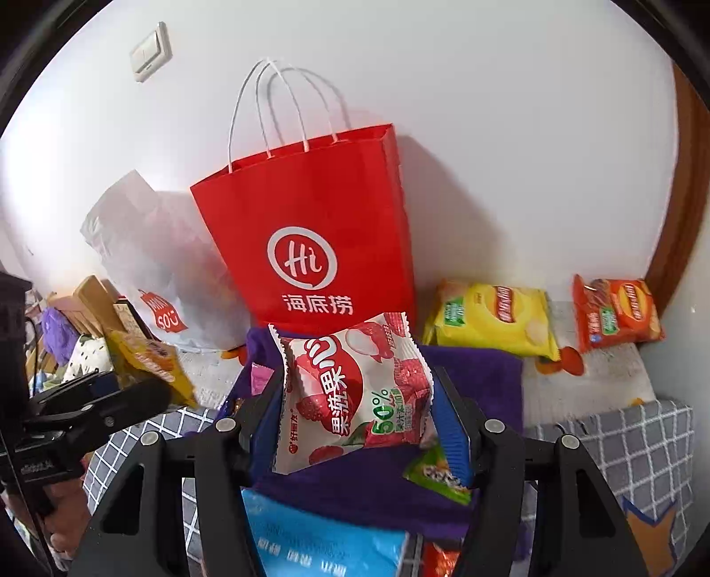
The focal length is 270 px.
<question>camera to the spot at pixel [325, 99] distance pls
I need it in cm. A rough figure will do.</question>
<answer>About 25 cm</answer>
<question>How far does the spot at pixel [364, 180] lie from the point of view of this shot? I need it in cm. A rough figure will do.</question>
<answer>About 22 cm</answer>
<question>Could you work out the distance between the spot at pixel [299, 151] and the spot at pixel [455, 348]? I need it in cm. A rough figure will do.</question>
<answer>About 31 cm</answer>
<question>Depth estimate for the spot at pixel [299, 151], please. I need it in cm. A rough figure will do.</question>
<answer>About 29 cm</answer>
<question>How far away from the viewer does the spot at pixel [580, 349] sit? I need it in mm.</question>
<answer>About 299 mm</answer>
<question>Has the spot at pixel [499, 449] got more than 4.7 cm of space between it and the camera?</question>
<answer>Yes</answer>
